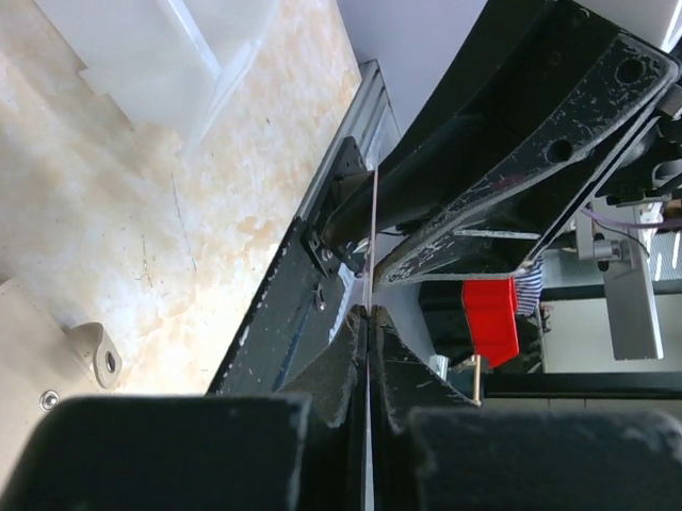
Is the point at <21, 198> further away from the camera than the point at <123, 349>?
A: No
B: Yes
Answer:
A: No
How far would I have to move to get from the point at <497, 20> to the point at <563, 338> in a straight line?
A: 5.437 m
B: 9.979 m
C: 1.614 m
D: 2.962 m
Answer:
A: 5.437 m
The point at <281, 72> — depth?
A: 0.290 m
B: 0.458 m
Answer:
B: 0.458 m
How far is the point at <228, 234> from me, looking through this camera?
A: 0.360 m
B: 0.174 m
Answer:
A: 0.360 m
How far back from the lens is the point at <367, 26>?
A: 4.723 m
B: 0.689 m
C: 2.486 m
D: 1.309 m
Answer:
B: 0.689 m
